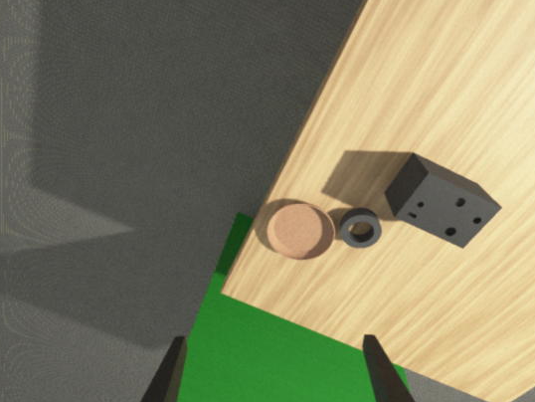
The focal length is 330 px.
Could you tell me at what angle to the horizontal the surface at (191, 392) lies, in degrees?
approx. 90 deg
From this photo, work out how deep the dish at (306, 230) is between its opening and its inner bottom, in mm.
approx. 11 millimeters
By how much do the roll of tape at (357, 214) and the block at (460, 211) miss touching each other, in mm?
approx. 28 millimeters
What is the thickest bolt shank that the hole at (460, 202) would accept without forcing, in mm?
approx. 10 millimeters
